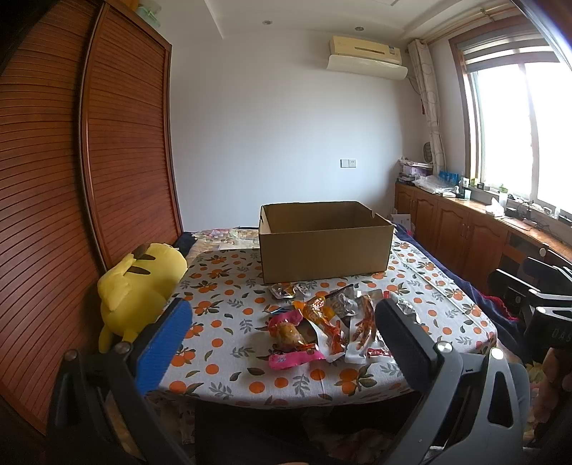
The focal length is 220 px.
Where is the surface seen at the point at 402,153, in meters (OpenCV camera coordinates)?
(1.332, -0.950, 2.098)

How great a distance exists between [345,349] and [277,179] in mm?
2046

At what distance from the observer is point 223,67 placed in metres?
1.689

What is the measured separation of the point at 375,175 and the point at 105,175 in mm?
2353

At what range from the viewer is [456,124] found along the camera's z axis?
1.397m

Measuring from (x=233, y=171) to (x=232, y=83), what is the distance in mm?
939

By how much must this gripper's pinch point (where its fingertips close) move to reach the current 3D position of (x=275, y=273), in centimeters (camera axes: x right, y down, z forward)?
(-1.9, 4.2, 34.5)

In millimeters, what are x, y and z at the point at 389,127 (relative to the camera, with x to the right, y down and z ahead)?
(1146, -1211, 1991)

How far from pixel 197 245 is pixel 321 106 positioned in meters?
1.773

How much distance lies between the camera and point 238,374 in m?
0.266

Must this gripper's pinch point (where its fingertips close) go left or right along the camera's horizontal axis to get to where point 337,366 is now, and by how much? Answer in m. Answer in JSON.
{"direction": "right", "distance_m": 0.077}

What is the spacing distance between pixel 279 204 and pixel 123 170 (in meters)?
0.690

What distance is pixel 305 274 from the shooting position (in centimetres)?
48.4

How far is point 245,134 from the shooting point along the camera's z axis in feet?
6.512

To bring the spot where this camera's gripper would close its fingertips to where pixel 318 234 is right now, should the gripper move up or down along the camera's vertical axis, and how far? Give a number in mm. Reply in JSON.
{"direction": "up", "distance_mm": 42}

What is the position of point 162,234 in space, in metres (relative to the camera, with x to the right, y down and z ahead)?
(-0.667, -0.016, 1.071)

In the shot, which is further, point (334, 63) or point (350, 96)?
point (350, 96)

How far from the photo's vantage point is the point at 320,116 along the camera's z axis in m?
1.951

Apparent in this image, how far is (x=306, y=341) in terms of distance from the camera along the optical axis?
0.327 meters

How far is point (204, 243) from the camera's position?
1272 mm

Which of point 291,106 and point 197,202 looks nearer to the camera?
point 291,106

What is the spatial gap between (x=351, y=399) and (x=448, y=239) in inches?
68.26

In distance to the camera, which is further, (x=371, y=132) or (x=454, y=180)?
(x=371, y=132)

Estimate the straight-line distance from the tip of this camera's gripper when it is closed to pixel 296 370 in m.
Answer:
0.210

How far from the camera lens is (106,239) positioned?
0.612 metres
